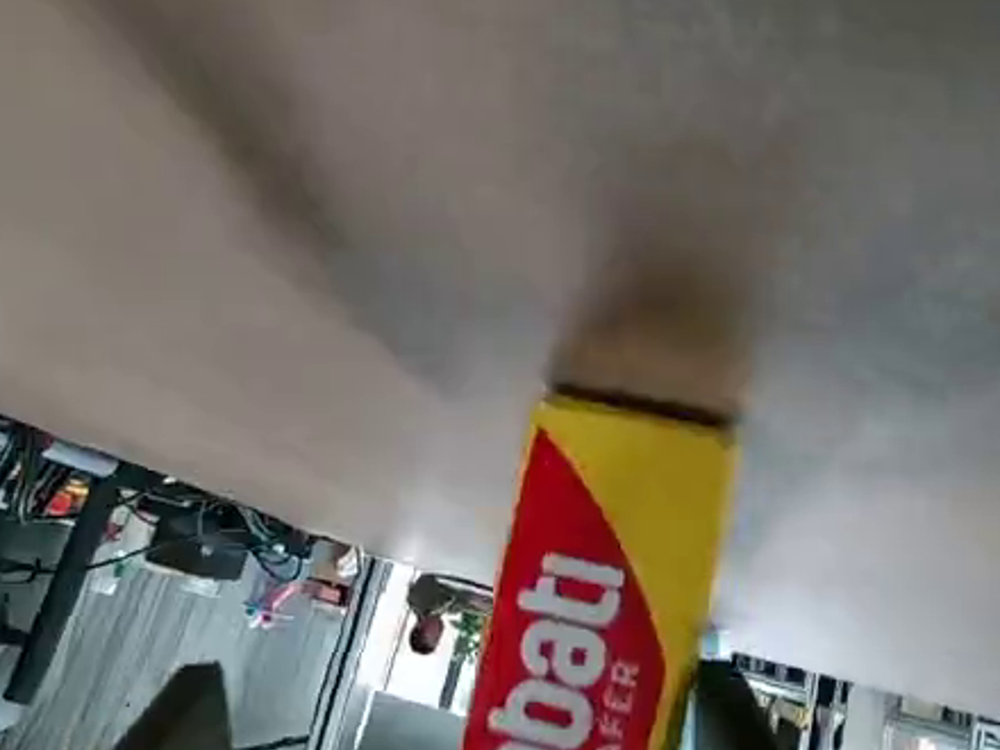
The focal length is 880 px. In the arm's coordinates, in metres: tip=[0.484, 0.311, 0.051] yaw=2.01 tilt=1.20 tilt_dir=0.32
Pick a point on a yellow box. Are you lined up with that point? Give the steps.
Yellow box: pixel (605, 582)
Going straight down, the gripper lands at: (545, 396)
Gap right in the image ≈ 0.018 m
Gap up in the image ≈ 0.024 m (as if seen from straight overhead; perspective puts the point's pixel below the landing spot)
Image right, in the arm's axes = (cos(yaw), sin(yaw)) = (cos(2.01), sin(2.01)) = (-0.425, 0.905)
Image up, in the arm's axes = (-sin(yaw), cos(yaw)) = (-0.905, -0.425)
Move = gap right × image right + gap up × image up = 0.018 × (-0.425, 0.905) + 0.024 × (-0.905, -0.425) = (-0.029, 0.006) m
Target = tip + move = (0.484, 0.311) + (-0.029, 0.006) = (0.455, 0.317) m
Length of the move = √((-0.029)² + 0.006²) = 0.030 m
Lined up (within 0.02 m)? 0.030 ≥ 0.02, so no
